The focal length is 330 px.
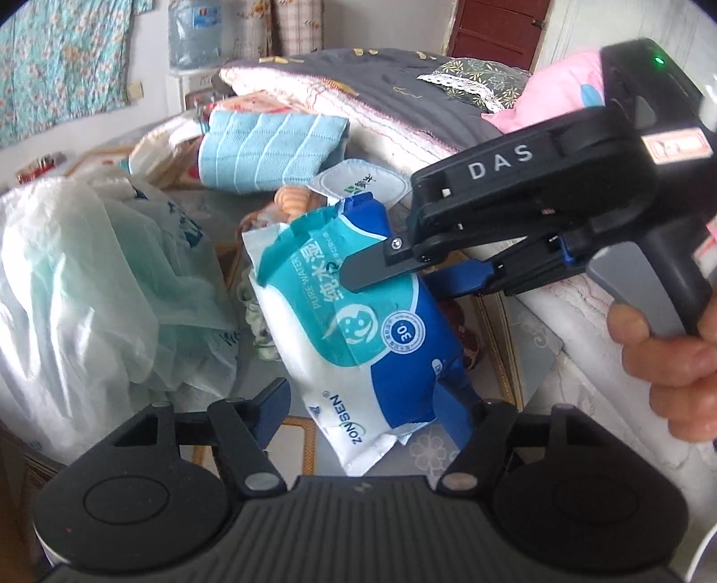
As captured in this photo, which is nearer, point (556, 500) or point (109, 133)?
point (556, 500)

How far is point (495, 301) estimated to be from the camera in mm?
242

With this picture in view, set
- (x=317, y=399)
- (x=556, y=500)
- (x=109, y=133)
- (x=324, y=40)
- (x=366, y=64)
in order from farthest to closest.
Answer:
(x=324, y=40)
(x=109, y=133)
(x=366, y=64)
(x=317, y=399)
(x=556, y=500)

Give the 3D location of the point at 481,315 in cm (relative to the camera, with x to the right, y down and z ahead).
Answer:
(8.6, 0.7, 23.4)

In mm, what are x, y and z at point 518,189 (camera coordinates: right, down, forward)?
(59, -45, 112)

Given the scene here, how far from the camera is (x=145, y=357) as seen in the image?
0.118 meters

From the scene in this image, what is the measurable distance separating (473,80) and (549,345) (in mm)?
569

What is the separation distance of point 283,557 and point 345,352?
11.4 centimetres

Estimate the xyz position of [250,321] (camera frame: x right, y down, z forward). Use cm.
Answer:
(-6.7, 0.9, 19.0)

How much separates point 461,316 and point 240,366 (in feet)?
0.490

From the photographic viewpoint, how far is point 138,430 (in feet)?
0.243

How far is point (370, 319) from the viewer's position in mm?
155

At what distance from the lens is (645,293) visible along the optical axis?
120 millimetres

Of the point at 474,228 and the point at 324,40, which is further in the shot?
the point at 324,40

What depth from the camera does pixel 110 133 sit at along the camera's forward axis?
1229 millimetres

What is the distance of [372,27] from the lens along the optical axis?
167.7 cm

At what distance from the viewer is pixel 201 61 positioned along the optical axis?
3.713 ft

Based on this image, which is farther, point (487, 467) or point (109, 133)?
point (109, 133)

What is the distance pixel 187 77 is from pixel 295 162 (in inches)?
59.56

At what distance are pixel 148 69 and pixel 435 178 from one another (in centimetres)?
190.4

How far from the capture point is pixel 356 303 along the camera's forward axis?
157 millimetres

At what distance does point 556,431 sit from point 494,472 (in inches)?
0.97

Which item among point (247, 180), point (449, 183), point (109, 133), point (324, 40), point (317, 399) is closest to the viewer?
point (449, 183)
